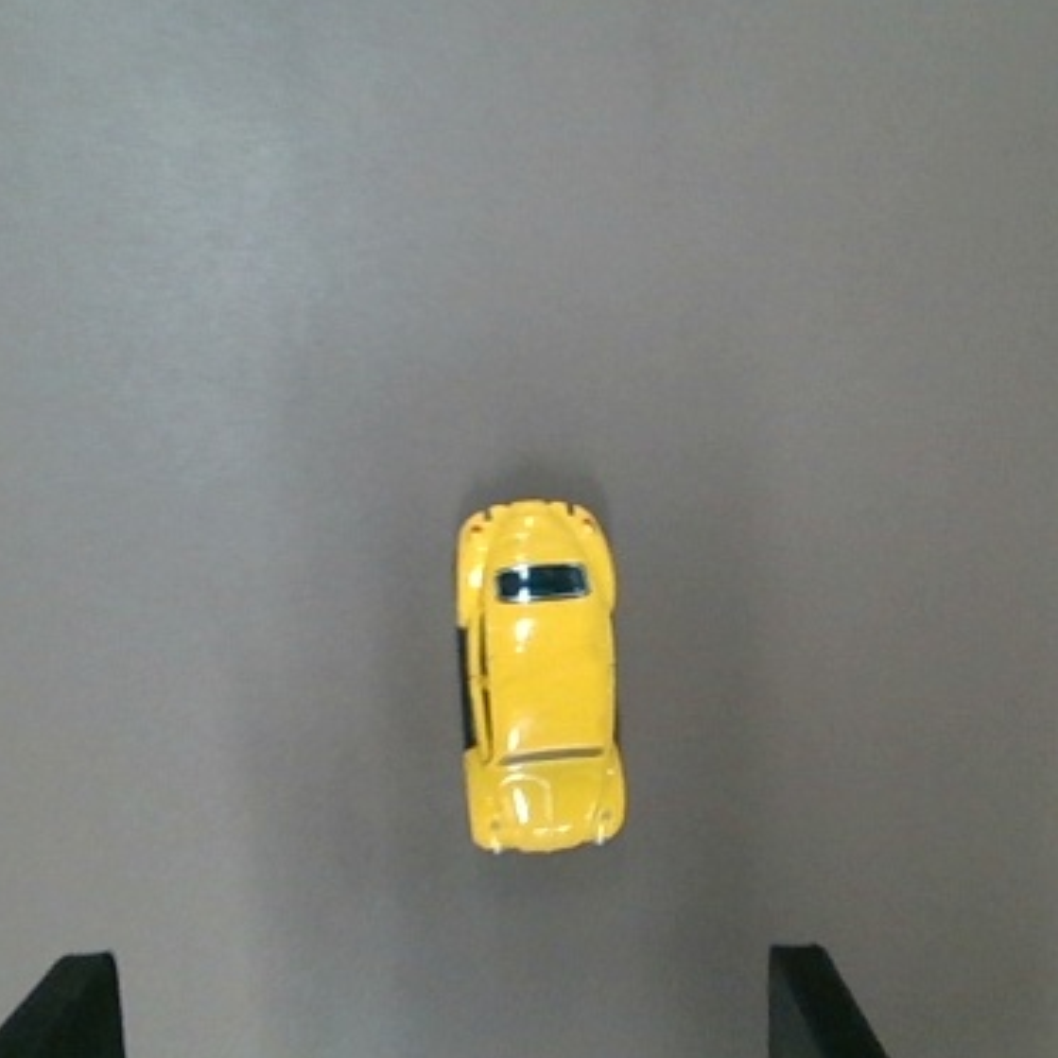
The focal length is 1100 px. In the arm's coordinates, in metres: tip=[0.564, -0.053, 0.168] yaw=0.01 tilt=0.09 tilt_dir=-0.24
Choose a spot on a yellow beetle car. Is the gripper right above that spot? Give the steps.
Yellow beetle car: pixel (531, 577)
Going straight down, the gripper lands at: (429, 678)
Error right in the picture ≈ 0.029 m
Error up in the picture ≈ 0.036 m
Picture right, in the arm's axes = (cos(yaw), sin(yaw)) = (cos(0.01), sin(0.01)) = (1.000, 0.010)
Picture up, in the arm's axes = (-sin(yaw), cos(yaw)) = (-0.010, 1.000)
Move = error right × picture right + error up × picture up = 0.029 × (1.000, 0.010) + 0.036 × (-0.010, 1.000) = (0.029, 0.036) m
New position = tip + move = (0.564, -0.053) + (0.029, 0.036) = (0.593, -0.017) m
Distance to move = √(0.029² + 0.036²) = 0.046 m
Lined up (within 0.02 m)? 0.046 ≥ 0.02, so no
